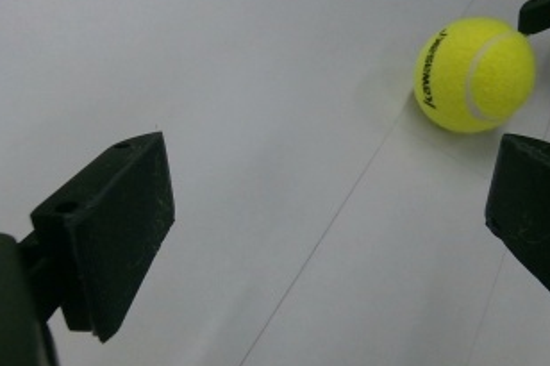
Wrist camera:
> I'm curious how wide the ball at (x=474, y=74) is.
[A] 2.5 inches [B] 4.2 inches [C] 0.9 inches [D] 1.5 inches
[A] 2.5 inches
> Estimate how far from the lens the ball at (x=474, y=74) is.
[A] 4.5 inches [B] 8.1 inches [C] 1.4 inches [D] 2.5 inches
[B] 8.1 inches
